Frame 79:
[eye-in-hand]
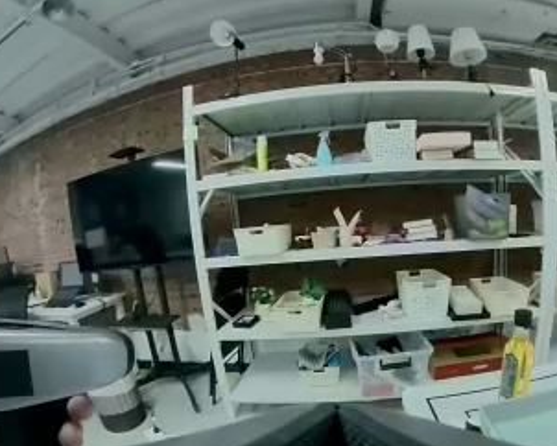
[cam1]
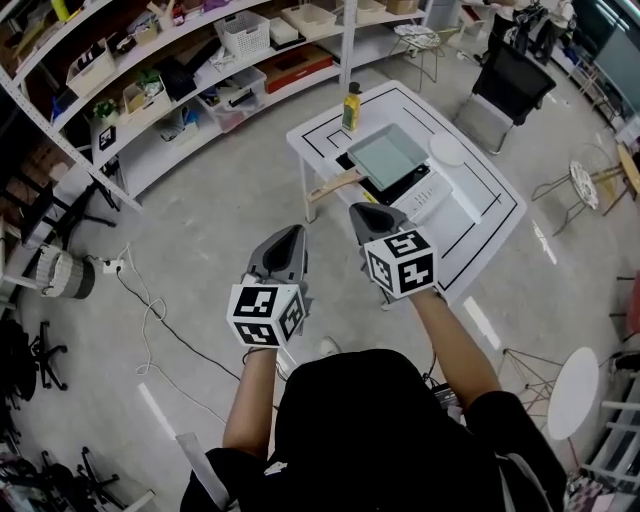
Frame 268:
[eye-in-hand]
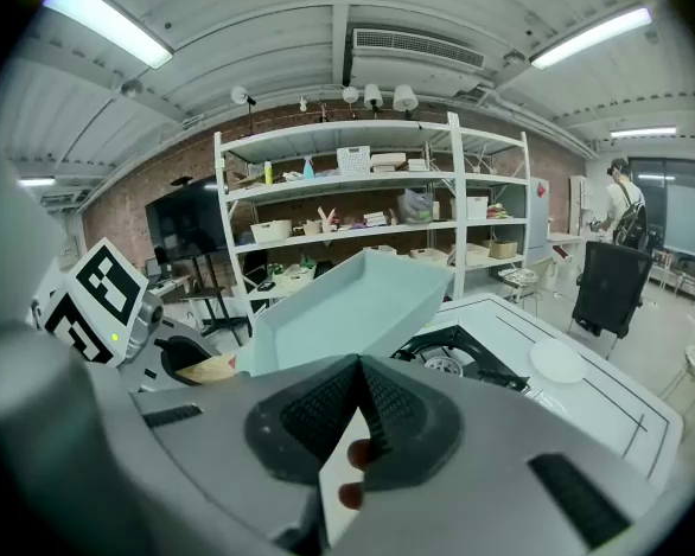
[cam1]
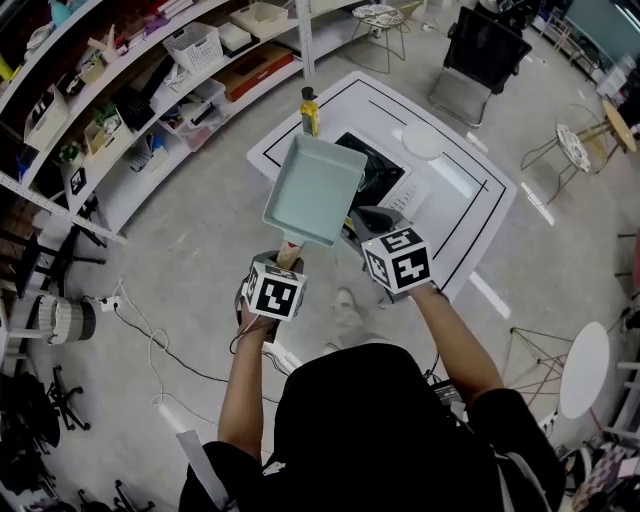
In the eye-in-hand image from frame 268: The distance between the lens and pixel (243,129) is 1.61 meters.
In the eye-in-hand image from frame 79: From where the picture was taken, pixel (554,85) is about 1.63 meters away.
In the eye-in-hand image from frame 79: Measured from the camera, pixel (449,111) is 1.61 meters away.
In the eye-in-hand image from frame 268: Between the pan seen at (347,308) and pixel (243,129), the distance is 2.62 meters.
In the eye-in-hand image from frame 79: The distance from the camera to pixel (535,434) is 0.20 meters.
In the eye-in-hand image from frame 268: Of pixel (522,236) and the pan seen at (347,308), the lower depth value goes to the pan seen at (347,308).
